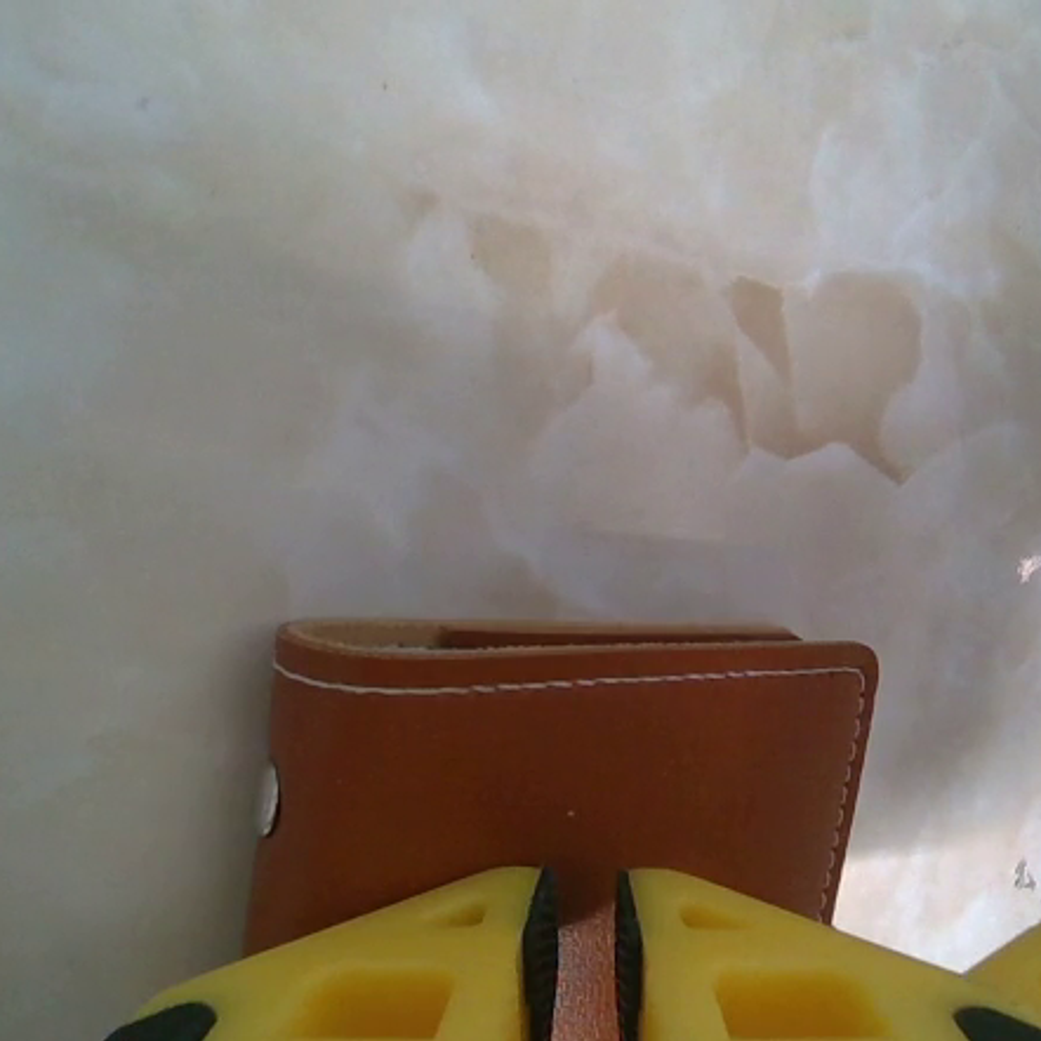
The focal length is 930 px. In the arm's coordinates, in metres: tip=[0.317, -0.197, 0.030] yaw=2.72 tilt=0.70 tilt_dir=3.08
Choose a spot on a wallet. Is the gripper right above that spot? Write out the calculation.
Wallet: pixel (566, 752)
Spot straight below the gripper: (568, 900)
Offset right in the image ~ 0.000 m
Offset up in the image ~ 0.017 m
Image right, in the arm's axes = (cos(yaw), sin(yaw)) = (cos(2.72), sin(2.72)) = (-0.912, 0.409)
Image up, in the arm's axes = (-sin(yaw), cos(yaw)) = (-0.409, -0.912)
Move = offset right * image right + offset up * image up = 0.000 * (-0.912, 0.409) + 0.017 * (-0.409, -0.912) = (-0.007, -0.016) m
New position = tip + move = (0.317, -0.197) + (-0.007, -0.016) = (0.310, -0.213) m
Distance to move = sqrt((-0.007)**2 + (-0.016)**2) = 0.017 m
Lined up (within 0.02 m)? 0.017 < 0.02, so yes
